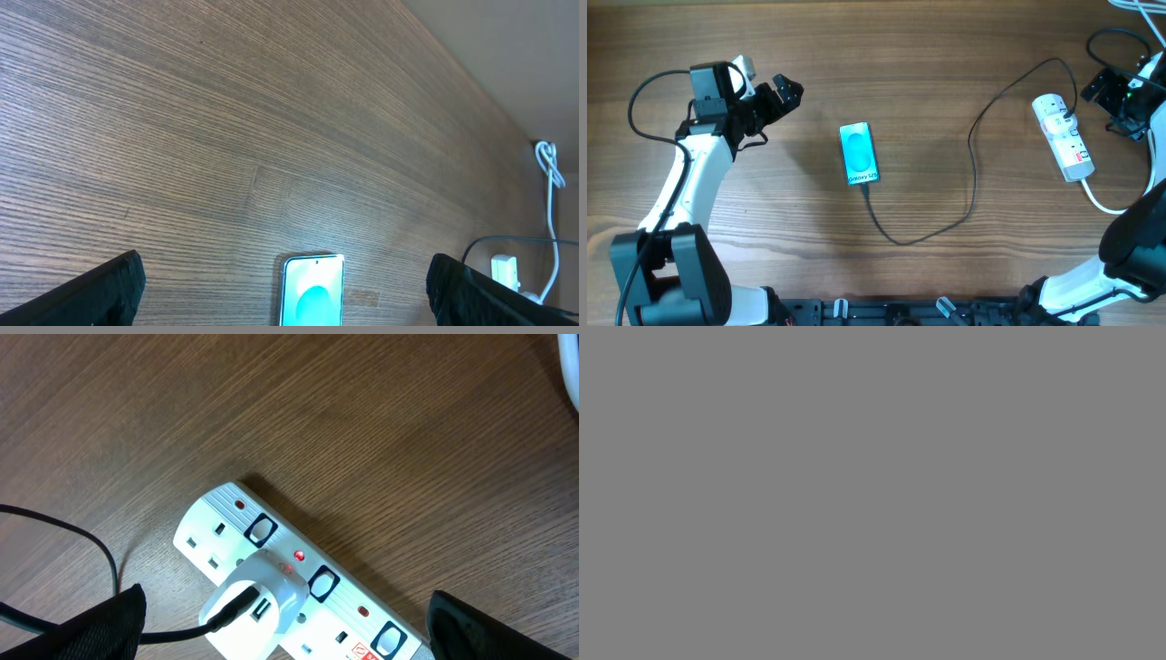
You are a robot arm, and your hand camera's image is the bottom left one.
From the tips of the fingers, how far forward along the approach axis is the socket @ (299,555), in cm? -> Approx. 9.1 centimetres.
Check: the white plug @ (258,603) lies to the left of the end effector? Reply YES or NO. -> YES.
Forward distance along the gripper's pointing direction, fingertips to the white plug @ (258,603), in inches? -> Approx. 2.1 inches.
